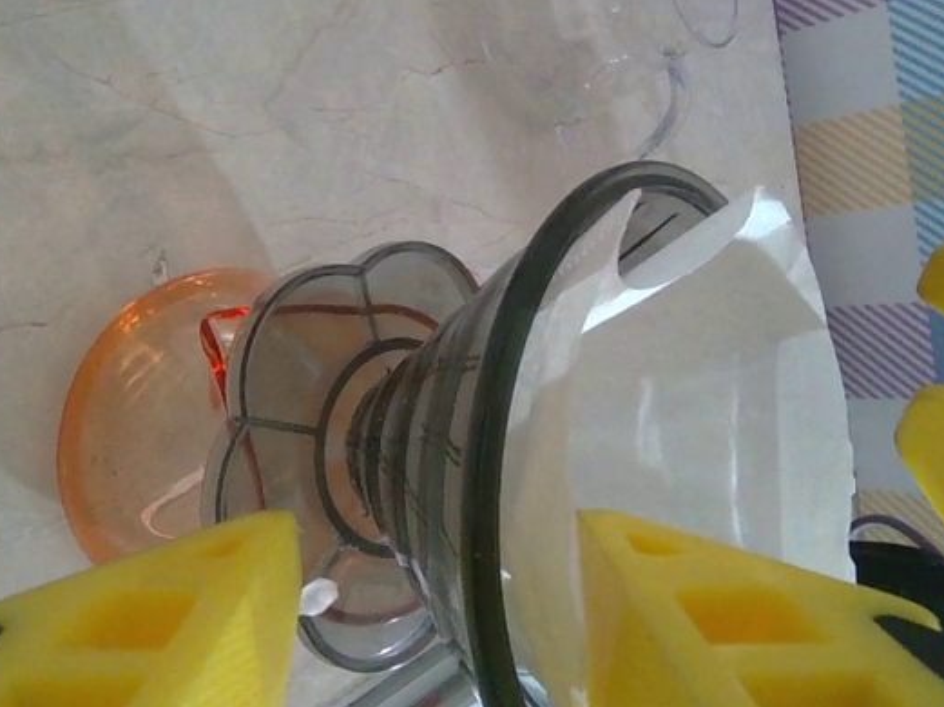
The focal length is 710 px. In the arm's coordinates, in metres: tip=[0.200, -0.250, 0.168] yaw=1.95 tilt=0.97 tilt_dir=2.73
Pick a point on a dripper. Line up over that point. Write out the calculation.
Dripper: at (435, 385)
Going straight down, the gripper lands at: (433, 547)
Offset right in the image ≈ 0.009 m
Offset up in the image ≈ 0.021 m
Image right, in the arm's axes = (cos(yaw), sin(yaw)) = (cos(1.95), sin(1.95)) = (-0.370, 0.929)
Image up, in the arm's axes = (-sin(yaw), cos(yaw)) = (-0.929, -0.370)
Move = offset right × image right + offset up × image up = 0.009 × (-0.370, 0.929) + 0.021 × (-0.929, -0.370) = (-0.023, 0.001) m
Target = tip + move = (0.200, -0.250) + (-0.023, 0.001) = (0.177, -0.249) m
Distance to move = √((-0.023)² + 0.001²) = 0.023 m
Lined up to begin with (within 0.02 m)? 0.023 ≥ 0.02, so no
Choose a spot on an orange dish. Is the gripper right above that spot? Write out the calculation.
Orange dish: at (131, 421)
Going straight down, the gripper lands at: (433, 547)
Offset right in the image ≈ 0.022 m (as if seen from straight overhead; perspective puts the point's pixel left of the landing spot)
Offset up in the image ≈ 0.013 m
Image right, in the arm's axes = (cos(yaw), sin(yaw)) = (cos(1.95), sin(1.95)) = (-0.370, 0.929)
Image up, in the arm's axes = (-sin(yaw), cos(yaw)) = (-0.929, -0.370)
Move = offset right × image right + offset up × image up = 0.022 × (-0.370, 0.929) + 0.013 × (-0.929, -0.370) = (-0.020, 0.016) m
Target = tip + move = (0.200, -0.250) + (-0.020, 0.016) = (0.180, -0.234) m
Distance to move = √((-0.020)² + 0.016²) = 0.026 m
Lined up (within 0.02 m)? 0.026 ≥ 0.02, so no
